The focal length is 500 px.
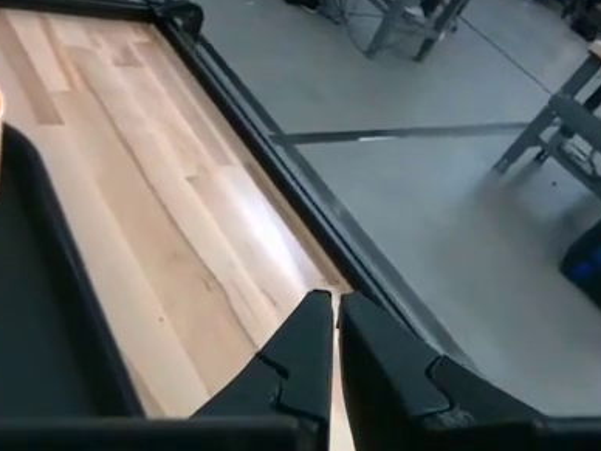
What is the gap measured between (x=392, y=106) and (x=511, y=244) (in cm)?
108.7

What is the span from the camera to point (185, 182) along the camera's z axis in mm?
496

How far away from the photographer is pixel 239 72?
8.339 ft

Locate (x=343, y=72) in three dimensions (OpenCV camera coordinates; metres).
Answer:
(0.259, -0.932, 3.076)

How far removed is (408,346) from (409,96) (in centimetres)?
332.4

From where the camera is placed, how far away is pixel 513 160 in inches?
118.87

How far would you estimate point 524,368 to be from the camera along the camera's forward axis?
1.922 m

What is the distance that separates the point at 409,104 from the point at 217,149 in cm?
276.5

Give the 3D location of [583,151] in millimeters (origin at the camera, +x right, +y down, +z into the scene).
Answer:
(1732, -455, 3073)

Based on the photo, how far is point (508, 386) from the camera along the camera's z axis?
5.951 feet

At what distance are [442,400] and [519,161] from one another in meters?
3.506

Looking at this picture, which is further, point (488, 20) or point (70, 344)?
point (488, 20)

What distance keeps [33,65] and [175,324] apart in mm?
333

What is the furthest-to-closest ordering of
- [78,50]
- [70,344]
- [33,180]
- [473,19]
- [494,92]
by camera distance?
[473,19] → [494,92] → [78,50] → [33,180] → [70,344]

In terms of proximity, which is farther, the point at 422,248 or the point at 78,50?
the point at 422,248

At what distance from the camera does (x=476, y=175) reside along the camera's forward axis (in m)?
2.854

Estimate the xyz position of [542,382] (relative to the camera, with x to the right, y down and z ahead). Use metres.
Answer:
(0.931, 0.600, 1.909)

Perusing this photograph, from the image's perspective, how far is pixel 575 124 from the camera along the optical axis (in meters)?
2.752

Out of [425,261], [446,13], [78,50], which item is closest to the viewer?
[78,50]

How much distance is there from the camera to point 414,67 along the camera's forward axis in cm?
361.3

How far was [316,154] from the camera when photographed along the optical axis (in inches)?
91.20

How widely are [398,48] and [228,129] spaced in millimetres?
3485

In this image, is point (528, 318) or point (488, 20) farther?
point (488, 20)
